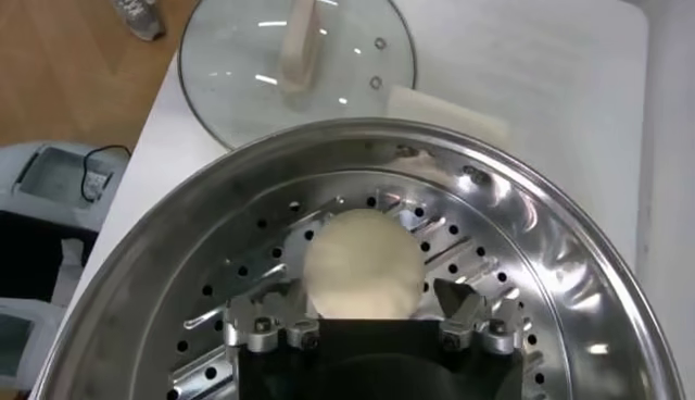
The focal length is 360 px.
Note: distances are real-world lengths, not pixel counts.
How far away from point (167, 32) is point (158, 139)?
107.3cm

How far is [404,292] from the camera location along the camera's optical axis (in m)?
0.208

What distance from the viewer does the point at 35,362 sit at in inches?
30.97

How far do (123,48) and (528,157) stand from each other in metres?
1.348

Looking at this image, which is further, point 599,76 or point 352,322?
point 599,76

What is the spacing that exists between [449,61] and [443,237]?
29.9 cm

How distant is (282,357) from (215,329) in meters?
0.117

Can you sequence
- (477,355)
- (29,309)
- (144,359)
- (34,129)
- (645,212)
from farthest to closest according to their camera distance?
1. (34,129)
2. (29,309)
3. (645,212)
4. (144,359)
5. (477,355)

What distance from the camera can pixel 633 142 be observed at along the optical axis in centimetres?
46.0

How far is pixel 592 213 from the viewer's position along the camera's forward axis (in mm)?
433

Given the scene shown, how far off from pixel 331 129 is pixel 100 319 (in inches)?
5.58

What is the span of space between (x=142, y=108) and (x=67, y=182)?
358mm

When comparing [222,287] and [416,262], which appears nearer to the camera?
[416,262]

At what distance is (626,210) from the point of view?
1.438ft

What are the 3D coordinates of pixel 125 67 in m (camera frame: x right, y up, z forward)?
(-0.761, 0.458, 1.201)

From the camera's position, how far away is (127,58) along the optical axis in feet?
3.968

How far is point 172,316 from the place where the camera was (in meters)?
0.216

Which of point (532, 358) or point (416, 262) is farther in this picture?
point (532, 358)

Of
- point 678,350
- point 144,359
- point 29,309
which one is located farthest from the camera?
point 29,309

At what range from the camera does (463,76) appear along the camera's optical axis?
45.6 centimetres

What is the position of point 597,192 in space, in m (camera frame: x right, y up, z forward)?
(0.303, 0.014, 0.440)

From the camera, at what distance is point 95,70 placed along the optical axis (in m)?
1.190

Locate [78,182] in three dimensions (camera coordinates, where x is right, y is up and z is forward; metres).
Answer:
(-0.713, 0.058, 0.933)
